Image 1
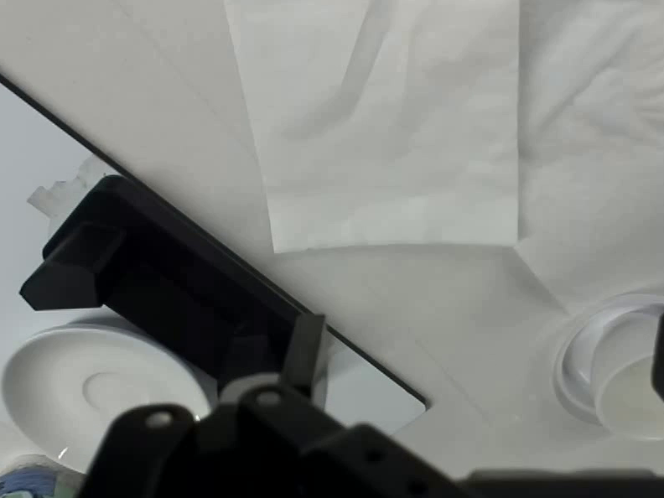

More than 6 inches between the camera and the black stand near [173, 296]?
yes

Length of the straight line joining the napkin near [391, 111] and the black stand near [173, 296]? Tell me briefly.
Close to 5.7 inches.

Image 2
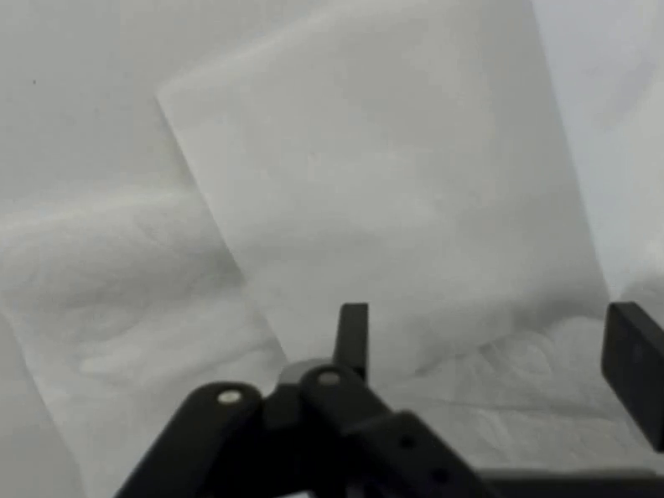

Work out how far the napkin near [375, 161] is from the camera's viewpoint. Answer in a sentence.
Its depth is about 8.0 inches.

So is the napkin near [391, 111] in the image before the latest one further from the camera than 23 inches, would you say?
no

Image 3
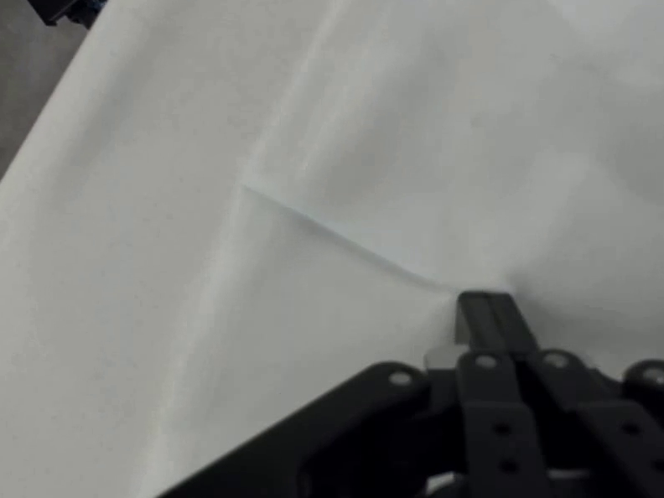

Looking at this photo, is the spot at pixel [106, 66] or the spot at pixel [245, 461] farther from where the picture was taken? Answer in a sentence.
I'd go with the spot at pixel [106, 66].

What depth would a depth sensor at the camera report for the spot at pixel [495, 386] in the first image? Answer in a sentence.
It's 14.2 inches away.

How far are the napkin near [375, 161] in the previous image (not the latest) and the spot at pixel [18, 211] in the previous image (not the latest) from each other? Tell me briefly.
~4.6 inches

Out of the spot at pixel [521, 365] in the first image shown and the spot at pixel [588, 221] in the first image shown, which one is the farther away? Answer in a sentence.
The spot at pixel [521, 365] in the first image shown, it's more distant.

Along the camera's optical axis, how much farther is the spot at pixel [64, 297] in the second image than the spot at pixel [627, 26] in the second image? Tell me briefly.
Something like 1.2 inches.

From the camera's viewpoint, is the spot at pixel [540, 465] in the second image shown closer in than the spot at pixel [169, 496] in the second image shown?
no

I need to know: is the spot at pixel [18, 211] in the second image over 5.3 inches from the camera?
yes

